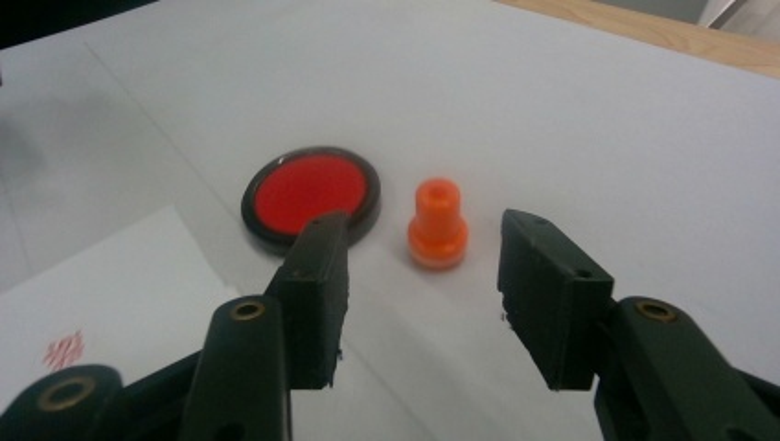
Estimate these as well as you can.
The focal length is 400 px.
How long do you think the stamp located at 436,225 is? No need to be exact. Answer: roughly 4 cm
Is the stamp located at 436,225 small enough across to fit a 1 cm opening? True or false? Answer: false
what is distance of the stamp located at 436,225 to the camera
No need to be exact. Answer: roughly 17 cm
